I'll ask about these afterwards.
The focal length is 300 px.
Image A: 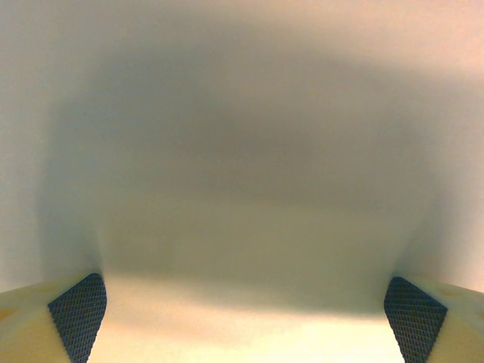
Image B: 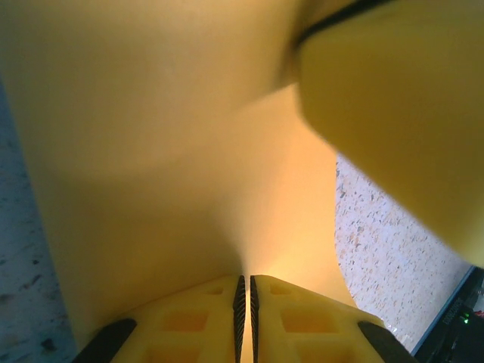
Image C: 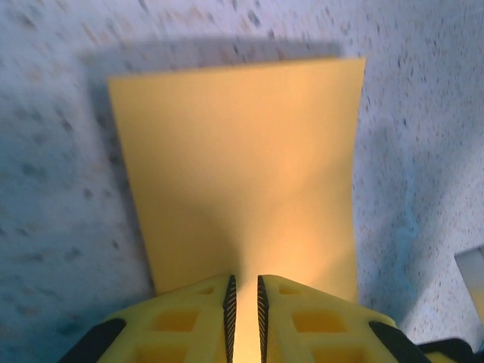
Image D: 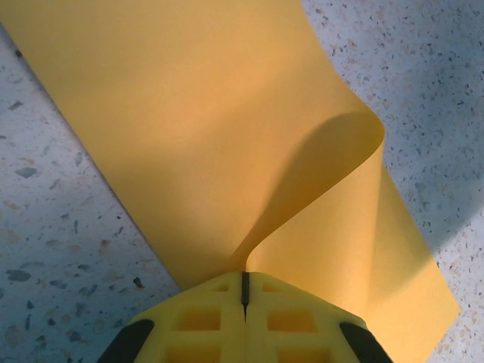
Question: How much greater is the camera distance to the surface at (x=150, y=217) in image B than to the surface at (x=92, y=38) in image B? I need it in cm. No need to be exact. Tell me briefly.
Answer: Around 2 cm, I think.

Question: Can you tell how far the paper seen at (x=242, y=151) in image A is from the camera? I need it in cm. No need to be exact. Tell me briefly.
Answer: Approximately 8 cm.

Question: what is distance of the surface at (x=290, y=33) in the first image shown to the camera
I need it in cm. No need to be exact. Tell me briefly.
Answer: Looks like 7 cm.

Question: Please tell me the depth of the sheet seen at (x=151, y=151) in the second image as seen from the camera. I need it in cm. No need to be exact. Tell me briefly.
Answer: About 7 cm.

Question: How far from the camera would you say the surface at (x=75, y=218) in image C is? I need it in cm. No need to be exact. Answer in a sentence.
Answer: That's 7 cm.

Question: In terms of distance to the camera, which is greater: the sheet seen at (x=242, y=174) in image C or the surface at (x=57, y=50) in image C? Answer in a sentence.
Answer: The sheet seen at (x=242, y=174) in image C is the farther one.

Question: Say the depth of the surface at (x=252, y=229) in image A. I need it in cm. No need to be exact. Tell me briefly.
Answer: Close to 9 cm.

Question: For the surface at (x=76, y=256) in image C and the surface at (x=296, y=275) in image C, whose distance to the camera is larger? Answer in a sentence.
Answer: That would be the surface at (x=296, y=275) in image C.

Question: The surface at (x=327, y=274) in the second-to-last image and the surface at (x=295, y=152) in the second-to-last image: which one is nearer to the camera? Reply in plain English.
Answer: The surface at (x=295, y=152) in the second-to-last image, by the look of it.

